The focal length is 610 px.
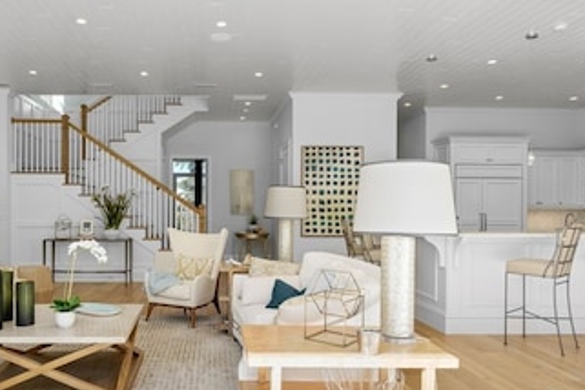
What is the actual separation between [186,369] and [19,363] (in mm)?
1311

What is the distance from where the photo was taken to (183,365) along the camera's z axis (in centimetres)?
471

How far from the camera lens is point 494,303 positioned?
6.43 m

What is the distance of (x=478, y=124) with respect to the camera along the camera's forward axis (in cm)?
1124

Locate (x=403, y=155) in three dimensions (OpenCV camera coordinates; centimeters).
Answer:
(225, -80, 1292)

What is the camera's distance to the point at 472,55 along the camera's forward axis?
7354 millimetres

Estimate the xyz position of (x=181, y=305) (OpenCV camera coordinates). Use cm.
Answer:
(-116, 114, 618)

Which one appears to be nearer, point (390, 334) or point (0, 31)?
point (390, 334)

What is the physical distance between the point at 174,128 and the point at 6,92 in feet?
11.9

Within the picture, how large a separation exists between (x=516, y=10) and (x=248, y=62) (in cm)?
311

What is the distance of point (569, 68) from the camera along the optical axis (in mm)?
8142

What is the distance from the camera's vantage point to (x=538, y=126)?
37.4ft

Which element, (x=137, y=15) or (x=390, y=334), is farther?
(x=137, y=15)

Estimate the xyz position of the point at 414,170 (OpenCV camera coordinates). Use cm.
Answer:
(50, -10, 263)

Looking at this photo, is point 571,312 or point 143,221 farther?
point 143,221

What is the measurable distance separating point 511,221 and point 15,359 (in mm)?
8954

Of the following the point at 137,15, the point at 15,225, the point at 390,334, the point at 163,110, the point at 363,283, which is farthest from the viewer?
the point at 163,110

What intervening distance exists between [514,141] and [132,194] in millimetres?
6561

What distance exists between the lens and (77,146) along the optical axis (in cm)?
1025

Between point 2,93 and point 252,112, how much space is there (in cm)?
461

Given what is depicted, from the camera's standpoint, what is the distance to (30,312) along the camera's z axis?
3.96 metres

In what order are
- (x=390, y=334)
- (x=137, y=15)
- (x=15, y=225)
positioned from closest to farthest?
(x=390, y=334)
(x=137, y=15)
(x=15, y=225)

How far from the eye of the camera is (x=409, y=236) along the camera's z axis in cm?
271
